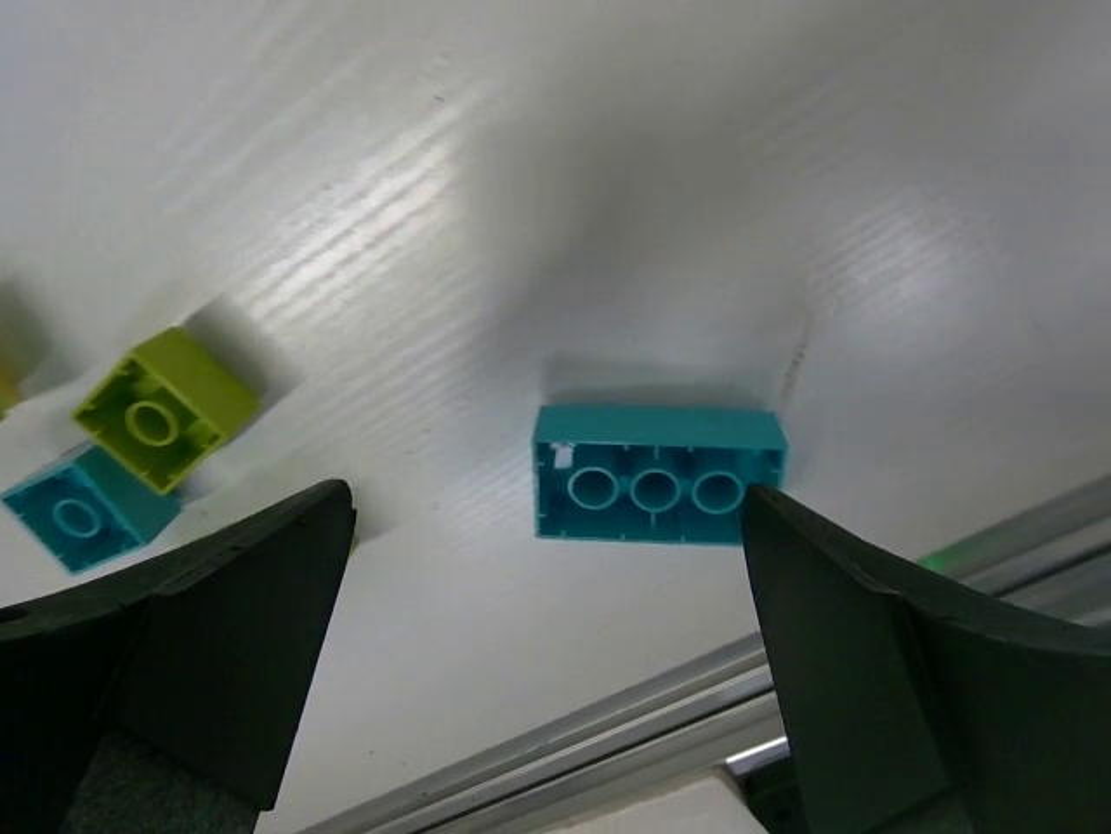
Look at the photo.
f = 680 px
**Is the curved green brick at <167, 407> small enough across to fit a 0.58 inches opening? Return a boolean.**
false

